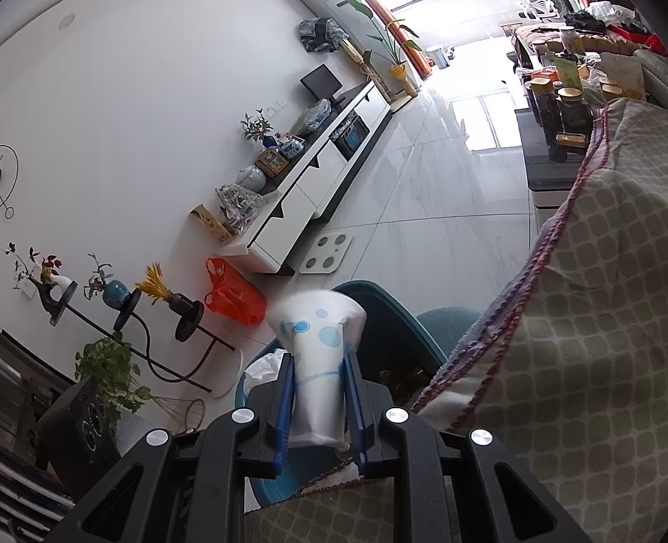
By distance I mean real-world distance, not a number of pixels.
<question>Now find how far the point at [513, 310] is from the point at [222, 385].</question>
<answer>61.2 in</answer>
<question>Give the 3D distance separating the point at [268, 451] and the point at [182, 220].</question>
<answer>65.4 in</answer>
<question>Work out how far the point at [531, 346] is from the point at [219, 79].</question>
<answer>86.1 in</answer>
<question>The point at [222, 385] vs the point at [513, 310]: is the first one nearer the camera? Write 1 for yes and 0 for no.</question>
<answer>0</answer>
<question>If you measured from the camera, would the point at [182, 220] or the point at [268, 451] be closer?</question>
<answer>The point at [268, 451]</answer>
